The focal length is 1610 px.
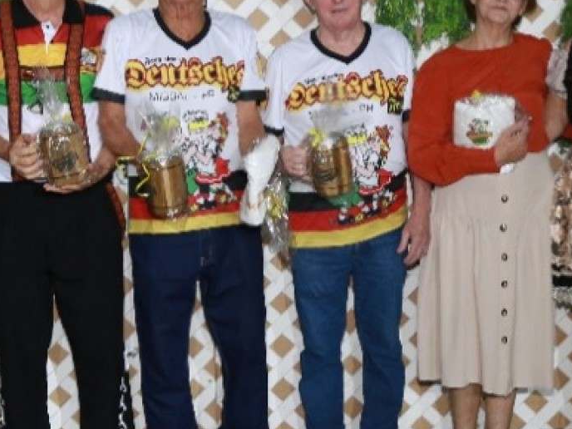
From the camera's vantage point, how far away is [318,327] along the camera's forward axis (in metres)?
5.63

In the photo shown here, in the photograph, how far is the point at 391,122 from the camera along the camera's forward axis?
552cm

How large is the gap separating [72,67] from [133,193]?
1.56 ft

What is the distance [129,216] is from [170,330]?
1.38 feet

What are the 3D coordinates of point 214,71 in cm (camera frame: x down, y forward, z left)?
(-48, 542, 24)

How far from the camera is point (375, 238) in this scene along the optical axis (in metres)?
5.55

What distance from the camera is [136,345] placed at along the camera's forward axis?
6.07 metres

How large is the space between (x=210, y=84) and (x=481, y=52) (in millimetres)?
939

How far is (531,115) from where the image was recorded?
553 cm

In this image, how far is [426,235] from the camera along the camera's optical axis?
5675 mm

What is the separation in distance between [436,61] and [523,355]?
106 centimetres

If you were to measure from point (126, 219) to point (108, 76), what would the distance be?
62cm

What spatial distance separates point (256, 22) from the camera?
19.7ft

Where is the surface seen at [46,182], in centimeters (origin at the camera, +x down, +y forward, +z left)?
(-11, 531, 79)

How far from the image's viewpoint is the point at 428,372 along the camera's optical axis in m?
5.66

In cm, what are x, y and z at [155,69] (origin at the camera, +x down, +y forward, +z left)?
(-48, 536, 43)

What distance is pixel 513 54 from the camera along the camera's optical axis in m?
5.53

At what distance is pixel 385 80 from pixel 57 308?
1397 millimetres
